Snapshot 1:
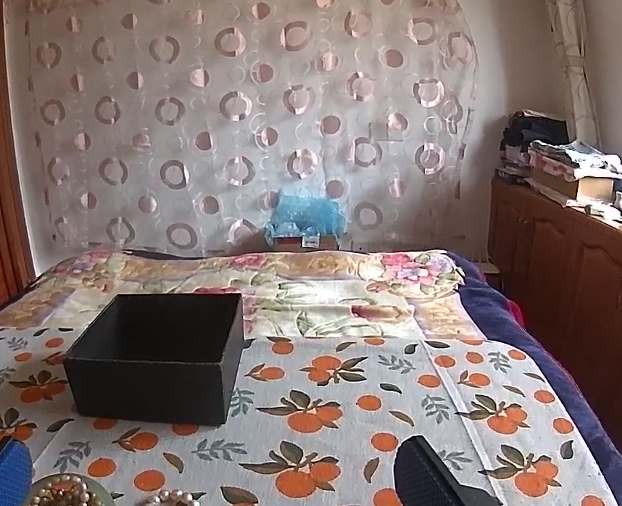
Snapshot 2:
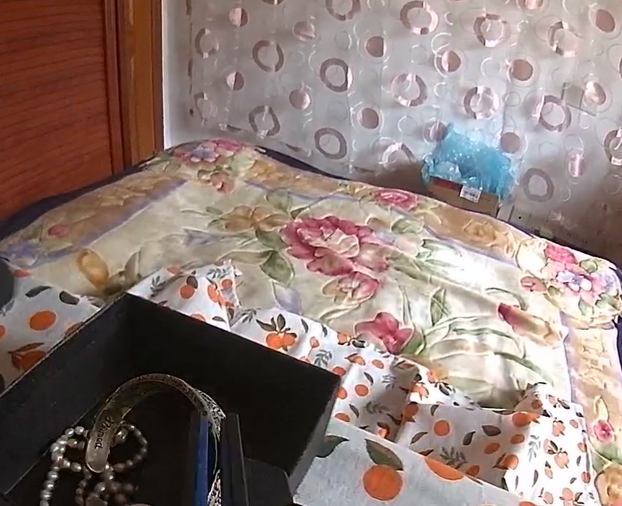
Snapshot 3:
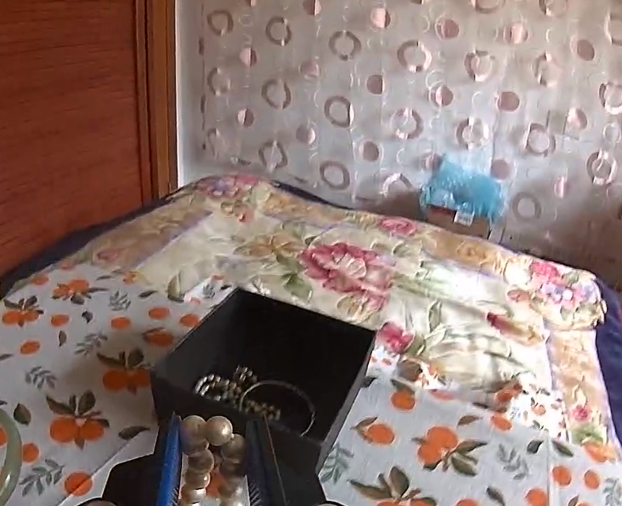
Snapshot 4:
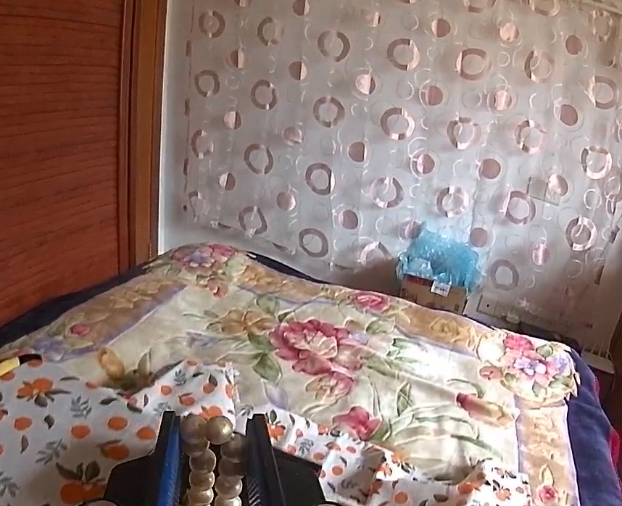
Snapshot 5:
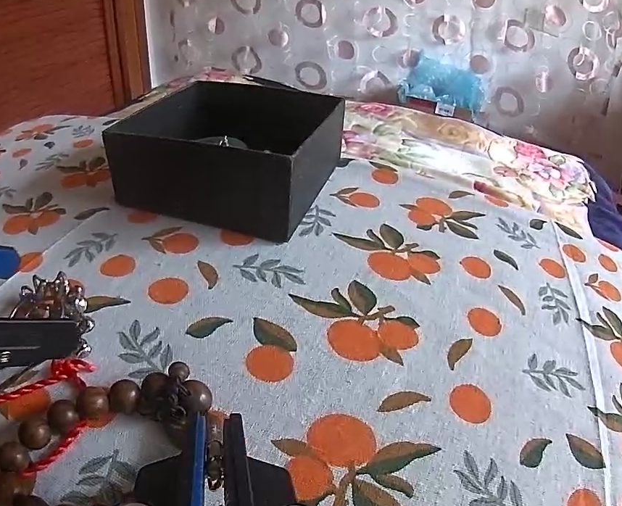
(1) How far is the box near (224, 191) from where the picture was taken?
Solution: Its depth is about 25 cm.
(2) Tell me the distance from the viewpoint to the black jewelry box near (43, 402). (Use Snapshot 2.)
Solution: Roughly 18 cm from the viewpoint.
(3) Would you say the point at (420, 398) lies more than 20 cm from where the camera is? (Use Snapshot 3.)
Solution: Yes.
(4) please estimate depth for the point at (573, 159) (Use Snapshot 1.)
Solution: 147 cm from the camera.
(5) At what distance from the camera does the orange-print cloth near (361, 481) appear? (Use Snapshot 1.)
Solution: Depth: 27 cm.
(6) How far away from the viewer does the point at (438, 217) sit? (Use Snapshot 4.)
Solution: Roughly 203 cm.
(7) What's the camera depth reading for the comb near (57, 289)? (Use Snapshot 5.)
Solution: About 19 cm from the camera.
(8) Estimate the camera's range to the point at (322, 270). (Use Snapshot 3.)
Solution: That's 114 cm.
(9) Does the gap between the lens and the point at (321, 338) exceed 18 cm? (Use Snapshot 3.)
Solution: Yes.
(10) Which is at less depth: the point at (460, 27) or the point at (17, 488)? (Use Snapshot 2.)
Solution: Should be the point at (17, 488).
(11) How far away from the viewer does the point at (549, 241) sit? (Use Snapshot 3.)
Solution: 189 cm or so.
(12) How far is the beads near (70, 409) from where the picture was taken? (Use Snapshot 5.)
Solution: Roughly 15 cm.
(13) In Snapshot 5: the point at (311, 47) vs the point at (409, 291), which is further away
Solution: the point at (311, 47)
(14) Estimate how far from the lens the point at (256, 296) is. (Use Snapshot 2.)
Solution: About 79 cm.
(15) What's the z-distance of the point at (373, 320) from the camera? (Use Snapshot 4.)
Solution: Looks like 133 cm.
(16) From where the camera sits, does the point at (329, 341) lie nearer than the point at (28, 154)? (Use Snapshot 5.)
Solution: Yes.
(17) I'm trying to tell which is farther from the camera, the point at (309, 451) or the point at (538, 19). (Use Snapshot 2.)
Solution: The point at (538, 19) is the farther one.
